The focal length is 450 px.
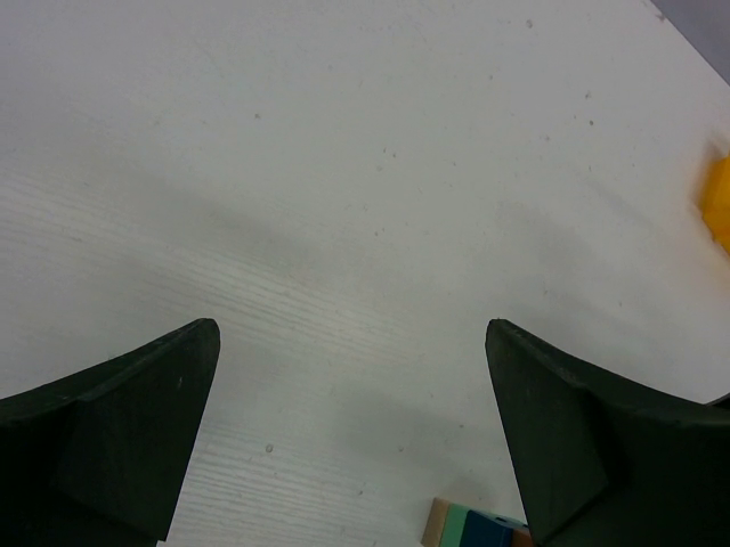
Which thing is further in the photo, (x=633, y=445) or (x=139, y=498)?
(x=139, y=498)

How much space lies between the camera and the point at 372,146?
0.292 meters

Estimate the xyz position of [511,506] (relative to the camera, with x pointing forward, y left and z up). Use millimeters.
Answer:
(316, -100, -165)

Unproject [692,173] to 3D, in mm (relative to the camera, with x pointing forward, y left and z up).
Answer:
(504, -368, 118)

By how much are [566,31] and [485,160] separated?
0.608ft

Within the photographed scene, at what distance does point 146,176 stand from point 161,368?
14.6 centimetres

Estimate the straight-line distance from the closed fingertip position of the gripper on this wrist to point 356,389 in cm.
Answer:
12.6

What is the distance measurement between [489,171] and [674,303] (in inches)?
10.67

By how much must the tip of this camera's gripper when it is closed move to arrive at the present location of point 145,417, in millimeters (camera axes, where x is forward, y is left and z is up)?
(-46, 45, -8)

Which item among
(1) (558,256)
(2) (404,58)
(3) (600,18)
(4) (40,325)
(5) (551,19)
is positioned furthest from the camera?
(3) (600,18)

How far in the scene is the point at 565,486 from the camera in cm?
9.1

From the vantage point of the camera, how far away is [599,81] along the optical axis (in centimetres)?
43.3

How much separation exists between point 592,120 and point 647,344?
0.221 m

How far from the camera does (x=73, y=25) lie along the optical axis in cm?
21.3

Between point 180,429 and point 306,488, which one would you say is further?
point 306,488

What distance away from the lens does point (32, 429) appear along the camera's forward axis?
0.069 m

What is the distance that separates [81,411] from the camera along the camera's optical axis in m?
0.080

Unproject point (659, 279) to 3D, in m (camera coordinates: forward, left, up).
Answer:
(0.446, -0.291, -0.003)

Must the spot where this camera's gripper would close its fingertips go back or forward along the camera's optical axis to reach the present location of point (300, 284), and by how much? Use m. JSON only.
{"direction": "forward", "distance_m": 0.108}

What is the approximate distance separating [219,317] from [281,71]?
151 millimetres

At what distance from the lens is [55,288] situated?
0.647 feet

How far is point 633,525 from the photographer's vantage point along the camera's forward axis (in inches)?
2.78

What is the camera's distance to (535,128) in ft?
1.238

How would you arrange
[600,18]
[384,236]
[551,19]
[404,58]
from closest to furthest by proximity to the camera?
[384,236] → [404,58] → [551,19] → [600,18]

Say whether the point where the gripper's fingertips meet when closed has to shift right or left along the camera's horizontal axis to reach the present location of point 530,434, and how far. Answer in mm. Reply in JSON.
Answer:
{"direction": "right", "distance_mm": 48}

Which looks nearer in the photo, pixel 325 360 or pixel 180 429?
pixel 180 429

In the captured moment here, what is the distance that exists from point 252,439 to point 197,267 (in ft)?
0.310
